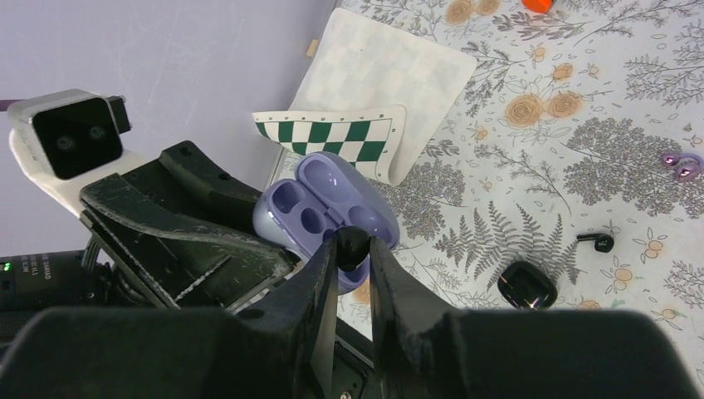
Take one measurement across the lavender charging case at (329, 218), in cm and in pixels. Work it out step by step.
Actual size ≈ 4.9 cm
Endpoints: (292, 251), (369, 184)
Apparent size = √((369 - 292)² + (251 - 184)²) = 102 px
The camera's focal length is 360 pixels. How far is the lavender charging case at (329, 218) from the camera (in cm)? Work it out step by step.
Depth = focal length × actual size / apparent size = 360 × 4.9 / 102 = 17.3 cm
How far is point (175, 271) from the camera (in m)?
0.20
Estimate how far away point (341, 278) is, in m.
0.17
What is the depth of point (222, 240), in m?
0.17
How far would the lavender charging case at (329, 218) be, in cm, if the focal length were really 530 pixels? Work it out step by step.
Depth = focal length × actual size / apparent size = 530 × 4.9 / 102 = 25.5 cm
